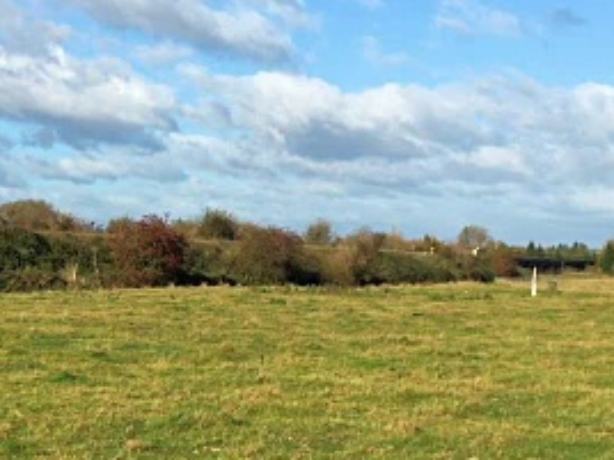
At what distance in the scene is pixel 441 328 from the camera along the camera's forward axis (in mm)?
29983

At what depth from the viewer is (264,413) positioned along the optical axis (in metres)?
14.0

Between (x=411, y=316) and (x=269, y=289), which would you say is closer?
(x=411, y=316)

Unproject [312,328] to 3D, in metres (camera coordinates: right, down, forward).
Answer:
(0.15, 2.63, 28.52)

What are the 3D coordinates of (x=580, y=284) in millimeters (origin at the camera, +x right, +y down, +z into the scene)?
(18065, 3630, 70786)

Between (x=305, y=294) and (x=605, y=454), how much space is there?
34.5m

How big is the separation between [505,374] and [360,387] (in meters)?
3.64

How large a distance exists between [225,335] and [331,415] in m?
11.2

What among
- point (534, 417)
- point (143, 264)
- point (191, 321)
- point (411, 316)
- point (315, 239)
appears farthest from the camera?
point (315, 239)

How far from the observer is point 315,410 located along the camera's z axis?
1447 centimetres

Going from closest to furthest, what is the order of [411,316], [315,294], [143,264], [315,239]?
[411,316], [315,294], [143,264], [315,239]

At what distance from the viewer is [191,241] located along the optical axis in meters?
63.8

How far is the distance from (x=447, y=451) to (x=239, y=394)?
438cm

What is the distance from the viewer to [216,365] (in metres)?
19.2

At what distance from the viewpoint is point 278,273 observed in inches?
2404

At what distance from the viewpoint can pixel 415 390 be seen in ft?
55.0

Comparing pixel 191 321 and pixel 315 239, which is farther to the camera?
pixel 315 239

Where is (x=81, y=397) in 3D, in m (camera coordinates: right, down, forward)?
(-3.14, 2.33, 14.84)

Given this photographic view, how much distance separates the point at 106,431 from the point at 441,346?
13.1 meters

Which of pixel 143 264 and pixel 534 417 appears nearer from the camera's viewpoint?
pixel 534 417

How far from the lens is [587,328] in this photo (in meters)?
31.6

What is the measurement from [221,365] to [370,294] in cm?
2971

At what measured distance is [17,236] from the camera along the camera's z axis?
56.7 m
